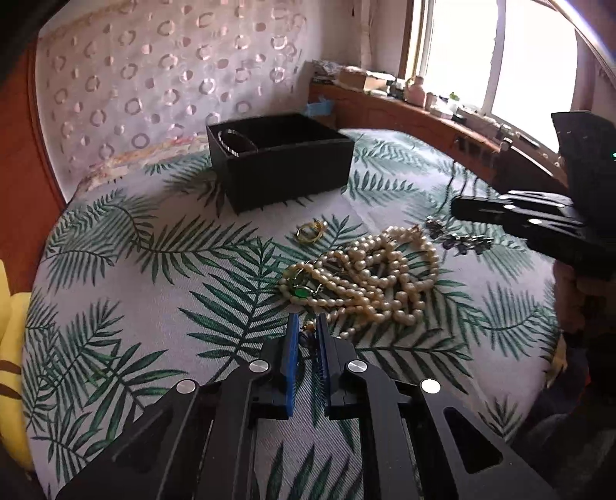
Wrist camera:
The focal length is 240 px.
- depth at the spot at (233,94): 1.58 metres
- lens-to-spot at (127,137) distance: 1.31 metres
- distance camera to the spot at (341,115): 1.67 metres
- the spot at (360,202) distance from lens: 0.23 metres
